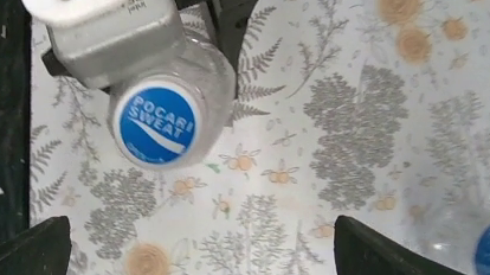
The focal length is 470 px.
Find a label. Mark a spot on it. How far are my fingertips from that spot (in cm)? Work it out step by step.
Where the fingertips would meet: at (200, 227), depth: about 14.9 cm
Label: at (159, 121), depth: about 14.9 cm
Forward = object depth - fingertip depth = 14.9 - 14.9 = 0.0 cm
Right of the fingertips: about -1.3 cm
Down from the fingertips: about -3.4 cm
Straight-line distance = sqrt(forward^2 + right^2 + down^2) = sqrt(0.0^2 + (-1.3)^2 + (-3.4)^2) = 3.6 cm
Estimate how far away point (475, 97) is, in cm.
40.8
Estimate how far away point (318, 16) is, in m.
0.42
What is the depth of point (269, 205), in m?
0.42
